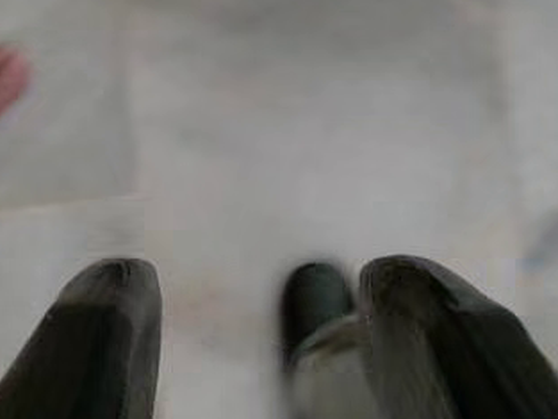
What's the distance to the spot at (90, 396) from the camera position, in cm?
6.3 cm
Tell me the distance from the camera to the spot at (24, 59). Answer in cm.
67.6 cm
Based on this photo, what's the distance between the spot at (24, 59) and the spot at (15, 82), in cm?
2.6 cm
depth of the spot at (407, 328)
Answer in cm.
8.2 cm
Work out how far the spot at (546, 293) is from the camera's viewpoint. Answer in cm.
65.2 cm
